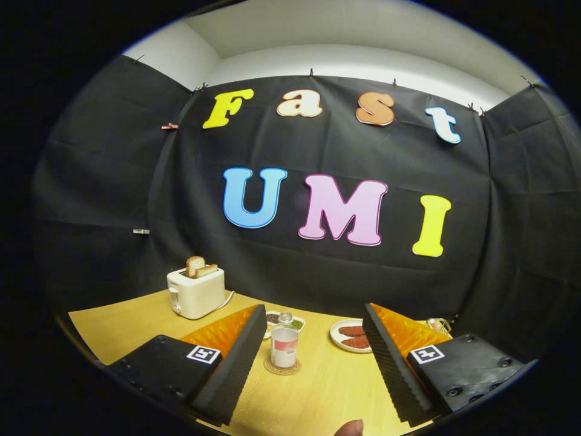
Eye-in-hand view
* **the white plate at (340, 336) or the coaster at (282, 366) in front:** The coaster.
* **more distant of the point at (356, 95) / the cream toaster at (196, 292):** The point at (356, 95).
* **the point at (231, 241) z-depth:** 35 inches.
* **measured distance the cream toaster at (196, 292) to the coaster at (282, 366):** 15 inches.
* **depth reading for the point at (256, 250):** 33 inches.
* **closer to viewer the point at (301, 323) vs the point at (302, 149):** The point at (301, 323).
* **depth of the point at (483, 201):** 22 inches.
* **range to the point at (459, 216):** 24 inches.
